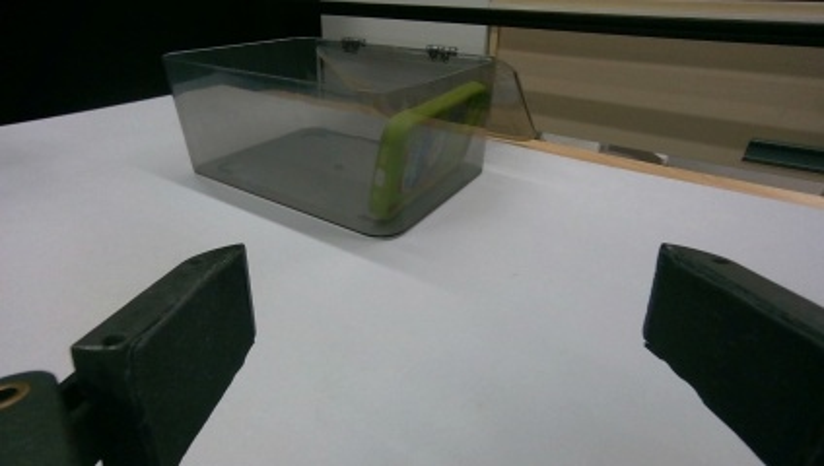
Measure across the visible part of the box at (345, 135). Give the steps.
Actual size ≈ 25.1 cm
Edge pixels: (182, 122), (482, 147)
Size in the image = sqrt((482 - 182)^2 + (147 - 122)^2) = 301 px
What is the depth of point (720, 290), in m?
0.074
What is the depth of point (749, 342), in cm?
6.9
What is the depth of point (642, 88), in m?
1.247
